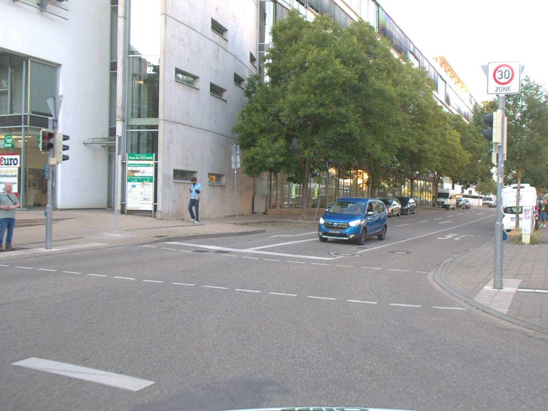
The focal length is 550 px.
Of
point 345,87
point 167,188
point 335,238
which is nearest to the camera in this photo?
point 335,238

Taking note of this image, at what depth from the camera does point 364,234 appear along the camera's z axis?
20.6 metres

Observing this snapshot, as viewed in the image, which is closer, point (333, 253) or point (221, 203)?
point (333, 253)

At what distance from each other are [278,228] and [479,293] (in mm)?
17839

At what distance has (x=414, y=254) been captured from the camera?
60.2ft

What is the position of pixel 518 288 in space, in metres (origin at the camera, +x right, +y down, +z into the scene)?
(4.78, 1.55, 10.64)

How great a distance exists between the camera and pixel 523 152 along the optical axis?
81.4ft

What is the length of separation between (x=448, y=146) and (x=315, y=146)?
2741 cm

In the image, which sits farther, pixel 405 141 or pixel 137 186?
pixel 405 141

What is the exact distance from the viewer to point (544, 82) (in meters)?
24.9

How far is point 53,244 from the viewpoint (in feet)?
54.1

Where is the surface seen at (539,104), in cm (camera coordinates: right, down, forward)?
(1218, -443, 2492)

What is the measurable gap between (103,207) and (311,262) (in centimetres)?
1610

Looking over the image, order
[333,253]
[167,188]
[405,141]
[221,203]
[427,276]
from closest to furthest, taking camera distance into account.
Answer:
[427,276] → [333,253] → [167,188] → [221,203] → [405,141]

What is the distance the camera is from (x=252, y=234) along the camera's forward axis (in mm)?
23666

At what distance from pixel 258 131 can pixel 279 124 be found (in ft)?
12.8

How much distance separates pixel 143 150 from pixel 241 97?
743 cm

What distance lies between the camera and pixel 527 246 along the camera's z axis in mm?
21086

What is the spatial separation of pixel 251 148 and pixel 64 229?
38.5 ft

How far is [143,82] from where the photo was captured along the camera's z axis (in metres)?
26.9

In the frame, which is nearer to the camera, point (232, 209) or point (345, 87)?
point (345, 87)

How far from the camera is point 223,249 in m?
17.5

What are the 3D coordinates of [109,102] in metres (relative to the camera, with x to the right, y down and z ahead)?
(-8.29, -4.97, 28.30)
